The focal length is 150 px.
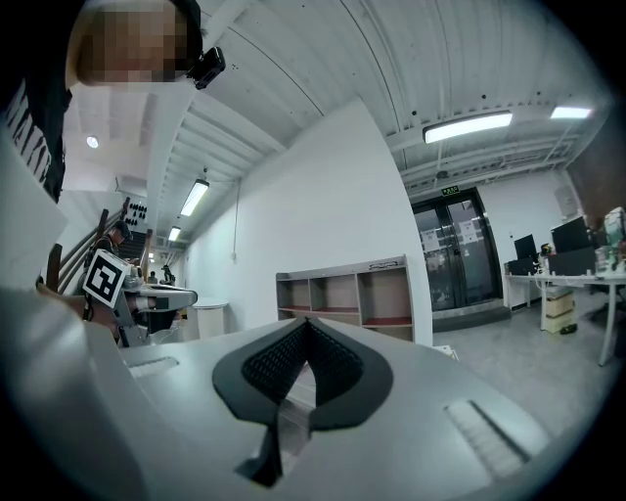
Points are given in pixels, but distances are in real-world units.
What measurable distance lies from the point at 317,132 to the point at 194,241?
4.241 meters

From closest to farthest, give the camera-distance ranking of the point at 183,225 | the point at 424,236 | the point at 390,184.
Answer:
the point at 390,184 < the point at 424,236 < the point at 183,225

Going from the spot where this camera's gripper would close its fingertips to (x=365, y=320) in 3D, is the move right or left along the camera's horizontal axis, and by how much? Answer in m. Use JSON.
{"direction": "right", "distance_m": 0.298}

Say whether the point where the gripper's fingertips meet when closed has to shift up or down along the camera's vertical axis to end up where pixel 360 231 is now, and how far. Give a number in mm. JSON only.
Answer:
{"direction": "up", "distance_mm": 150}

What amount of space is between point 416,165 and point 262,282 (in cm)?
280.4

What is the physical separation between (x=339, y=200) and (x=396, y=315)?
0.807 metres

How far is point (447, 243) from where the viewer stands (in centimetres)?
246.1

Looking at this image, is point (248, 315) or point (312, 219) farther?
point (248, 315)

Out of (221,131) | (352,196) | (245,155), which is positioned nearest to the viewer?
(352,196)

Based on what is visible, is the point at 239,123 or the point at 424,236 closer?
the point at 239,123

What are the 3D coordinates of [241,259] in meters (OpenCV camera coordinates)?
(-0.851, 0.155, 1.686)

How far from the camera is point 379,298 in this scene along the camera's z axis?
0.764m

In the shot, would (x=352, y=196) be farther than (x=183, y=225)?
No

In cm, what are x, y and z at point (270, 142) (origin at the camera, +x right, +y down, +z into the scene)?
(-43.9, -112.6, 136.3)

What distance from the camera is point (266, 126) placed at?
50.13 inches

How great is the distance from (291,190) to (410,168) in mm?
1967

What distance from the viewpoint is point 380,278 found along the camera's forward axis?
2.559 feet

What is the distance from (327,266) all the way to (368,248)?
0.986 feet

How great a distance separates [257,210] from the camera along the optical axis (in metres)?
1.612

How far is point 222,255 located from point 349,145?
7.175 ft

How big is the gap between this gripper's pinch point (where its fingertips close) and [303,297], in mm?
1011

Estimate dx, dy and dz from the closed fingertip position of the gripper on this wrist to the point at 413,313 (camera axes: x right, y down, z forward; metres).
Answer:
(0.463, 0.246, 0.445)

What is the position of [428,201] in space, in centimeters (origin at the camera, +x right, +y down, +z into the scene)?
(264.0, -103.3, 272.2)

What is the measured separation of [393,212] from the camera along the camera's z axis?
77.5 centimetres

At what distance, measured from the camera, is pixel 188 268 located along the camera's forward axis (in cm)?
374.1

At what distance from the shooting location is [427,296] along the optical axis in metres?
0.612

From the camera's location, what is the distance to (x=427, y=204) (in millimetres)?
2758
